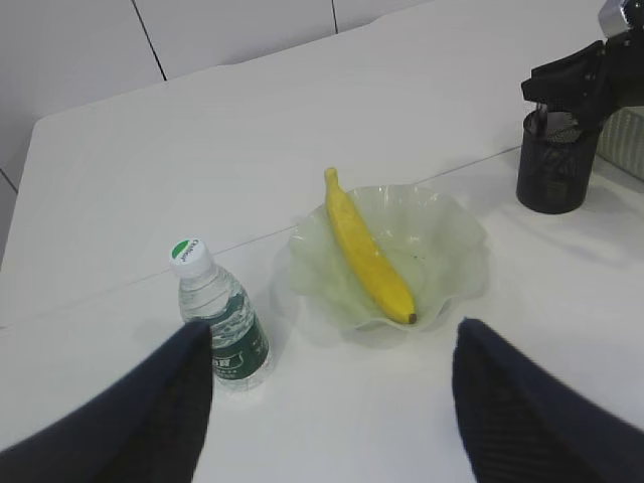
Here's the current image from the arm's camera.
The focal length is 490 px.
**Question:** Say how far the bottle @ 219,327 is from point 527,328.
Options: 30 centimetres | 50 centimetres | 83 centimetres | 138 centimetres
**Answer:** 30 centimetres

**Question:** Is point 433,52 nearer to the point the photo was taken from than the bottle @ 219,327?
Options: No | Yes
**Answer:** No

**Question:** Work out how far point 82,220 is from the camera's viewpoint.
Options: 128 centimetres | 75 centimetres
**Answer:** 75 centimetres

